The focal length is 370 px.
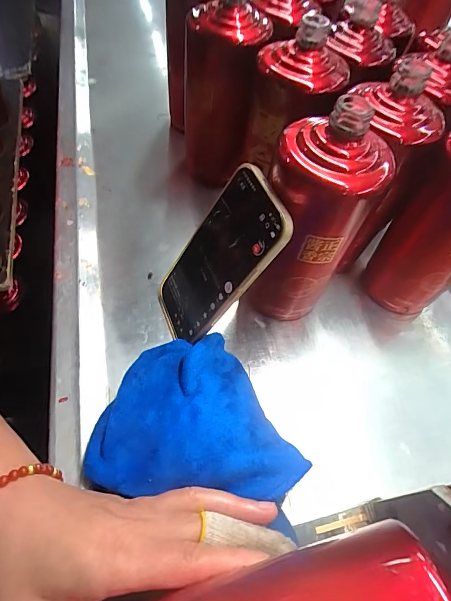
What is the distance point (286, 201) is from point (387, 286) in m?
0.173

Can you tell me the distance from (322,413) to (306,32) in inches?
12.89

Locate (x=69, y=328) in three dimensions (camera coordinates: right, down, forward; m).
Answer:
(-0.143, 0.026, 0.342)

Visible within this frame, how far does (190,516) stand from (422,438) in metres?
0.216

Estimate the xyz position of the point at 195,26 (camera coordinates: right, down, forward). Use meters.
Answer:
(-0.030, -0.277, 0.375)

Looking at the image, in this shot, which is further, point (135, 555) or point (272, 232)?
point (272, 232)

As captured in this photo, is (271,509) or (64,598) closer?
(64,598)

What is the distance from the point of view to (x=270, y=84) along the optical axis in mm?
323

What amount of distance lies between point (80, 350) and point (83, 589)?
0.606ft

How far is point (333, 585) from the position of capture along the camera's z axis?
17.4 cm

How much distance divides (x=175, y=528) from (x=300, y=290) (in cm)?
20.5

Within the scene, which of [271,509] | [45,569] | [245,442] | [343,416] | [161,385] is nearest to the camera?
[45,569]

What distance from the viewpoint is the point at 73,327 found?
1.128ft

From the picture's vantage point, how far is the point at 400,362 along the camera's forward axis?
1.192 ft

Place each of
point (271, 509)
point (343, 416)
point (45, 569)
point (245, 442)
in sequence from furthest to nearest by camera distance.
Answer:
point (343, 416), point (245, 442), point (271, 509), point (45, 569)

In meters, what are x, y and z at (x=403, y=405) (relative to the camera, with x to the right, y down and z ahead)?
(0.163, 0.096, 0.340)

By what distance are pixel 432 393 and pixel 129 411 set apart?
27.5 centimetres

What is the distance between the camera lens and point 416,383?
0.352 meters

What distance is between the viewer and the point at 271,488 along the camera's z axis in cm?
25.3

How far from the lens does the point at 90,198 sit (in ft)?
1.425

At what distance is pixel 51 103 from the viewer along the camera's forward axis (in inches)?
32.25

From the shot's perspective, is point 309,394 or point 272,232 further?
point 309,394

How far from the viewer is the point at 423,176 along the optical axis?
30.4 cm
